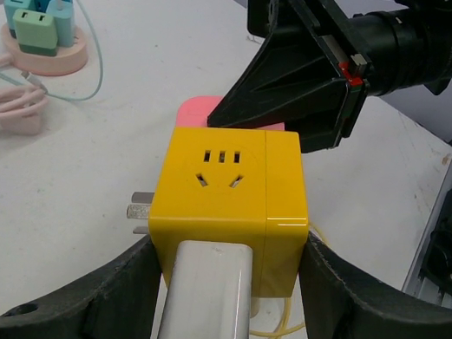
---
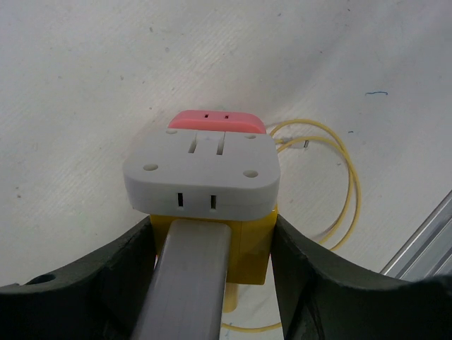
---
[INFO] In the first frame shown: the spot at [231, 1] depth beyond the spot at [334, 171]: 27cm
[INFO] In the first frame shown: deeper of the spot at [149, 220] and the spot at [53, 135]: the spot at [53, 135]
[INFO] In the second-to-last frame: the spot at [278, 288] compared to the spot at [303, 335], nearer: the spot at [278, 288]
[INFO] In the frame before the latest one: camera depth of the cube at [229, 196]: 13cm
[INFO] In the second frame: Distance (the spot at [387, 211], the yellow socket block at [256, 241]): 20cm
